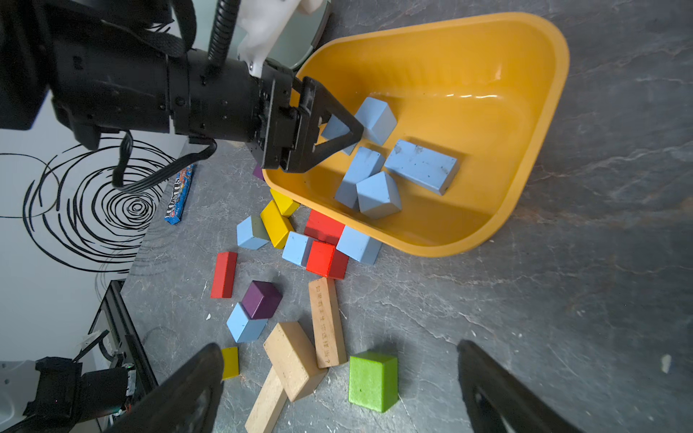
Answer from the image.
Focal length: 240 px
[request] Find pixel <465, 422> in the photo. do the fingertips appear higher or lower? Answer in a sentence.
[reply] The fingertips are higher in the photo.
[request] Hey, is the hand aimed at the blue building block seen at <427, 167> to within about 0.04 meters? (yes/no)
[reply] no
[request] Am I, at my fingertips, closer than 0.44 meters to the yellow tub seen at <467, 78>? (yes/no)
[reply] yes
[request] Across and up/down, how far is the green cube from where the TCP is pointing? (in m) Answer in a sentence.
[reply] To center the green cube on the tool axis, the gripper moves 0.025 meters to the right and 0.100 meters down.
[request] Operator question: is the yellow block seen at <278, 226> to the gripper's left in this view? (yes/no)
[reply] yes
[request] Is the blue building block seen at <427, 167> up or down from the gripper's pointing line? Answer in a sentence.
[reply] To aim directly at the blue building block seen at <427, 167>, the end effector must shift, in its own frame, up.
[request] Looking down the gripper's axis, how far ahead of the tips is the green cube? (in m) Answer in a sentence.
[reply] The forward offset of the green cube from the gripper's fingertips along the tool axis is 0.042 meters.
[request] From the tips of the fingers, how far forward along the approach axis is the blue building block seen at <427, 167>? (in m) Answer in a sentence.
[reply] Along the gripper's pointing direction, the blue building block seen at <427, 167> lies ahead of the fingertips by 0.146 meters.
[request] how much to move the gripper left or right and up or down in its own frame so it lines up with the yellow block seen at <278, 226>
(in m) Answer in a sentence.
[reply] The alignment correction needed for the yellow block seen at <278, 226> in the gripper's own frame is 0.079 meters to the left and 0.062 meters down.
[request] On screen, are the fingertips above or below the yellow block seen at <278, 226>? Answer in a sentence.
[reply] The fingertips appear below the yellow block seen at <278, 226> in the shot.
